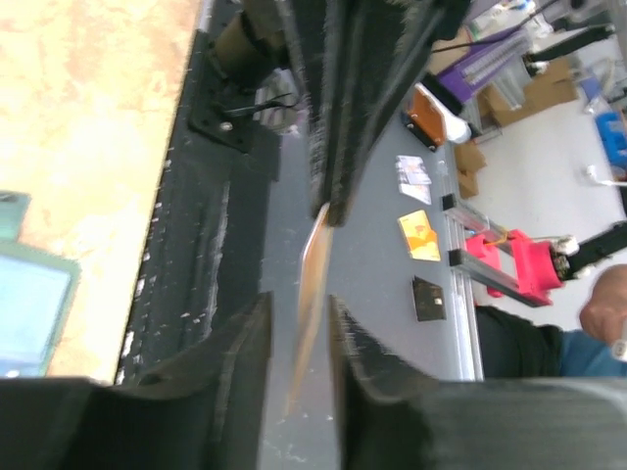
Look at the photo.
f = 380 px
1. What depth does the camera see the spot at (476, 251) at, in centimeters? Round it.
77 cm
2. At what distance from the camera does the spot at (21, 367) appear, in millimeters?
228 mm
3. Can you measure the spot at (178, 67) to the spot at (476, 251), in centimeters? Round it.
63 cm
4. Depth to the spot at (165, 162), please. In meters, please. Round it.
0.35 m
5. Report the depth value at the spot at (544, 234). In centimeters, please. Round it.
236 cm
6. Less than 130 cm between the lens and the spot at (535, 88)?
no
